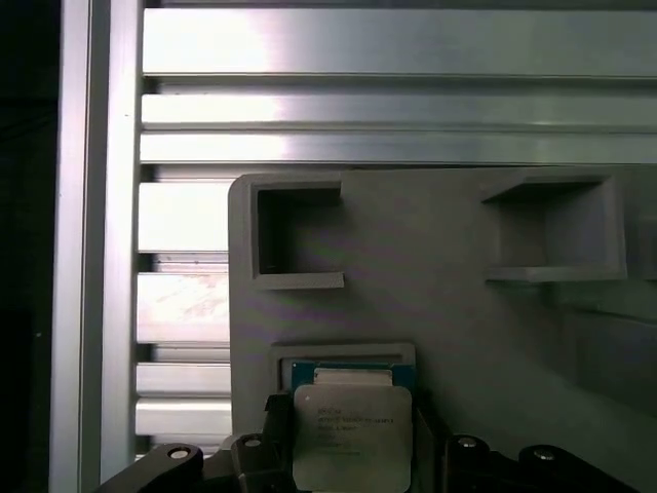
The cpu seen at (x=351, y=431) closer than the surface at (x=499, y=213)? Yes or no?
yes
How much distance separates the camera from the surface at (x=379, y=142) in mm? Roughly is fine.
182mm
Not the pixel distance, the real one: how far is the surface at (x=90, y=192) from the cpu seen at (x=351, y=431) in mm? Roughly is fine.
150mm
